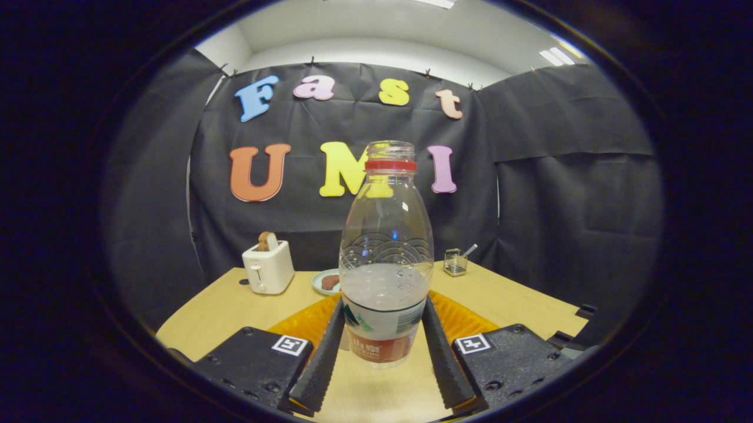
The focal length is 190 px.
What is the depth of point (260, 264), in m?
0.49
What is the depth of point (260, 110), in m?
0.72
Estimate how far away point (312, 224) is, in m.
0.80
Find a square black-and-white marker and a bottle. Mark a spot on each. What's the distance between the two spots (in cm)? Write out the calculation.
Square black-and-white marker: pixel (289, 344), depth ≈ 6.2 cm
Bottle: pixel (388, 239), depth ≈ 9.8 cm
Difference across the image ≈ 7.1 cm
Depth difference = 9.8 - 6.2 = 3.6 cm
Distance = sqrt(difference across the image^2 + depth difference^2) = sqrt(7.1^2 + 3.6^2) = 8.0 cm
